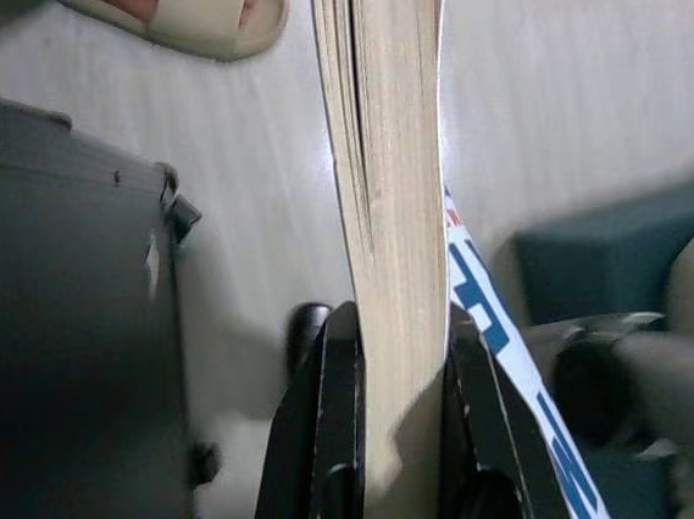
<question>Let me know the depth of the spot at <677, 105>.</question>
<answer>75.7 centimeters</answer>
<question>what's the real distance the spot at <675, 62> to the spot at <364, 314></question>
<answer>89.8 centimeters</answer>
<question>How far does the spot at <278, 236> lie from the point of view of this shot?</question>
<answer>66.2 centimeters</answer>
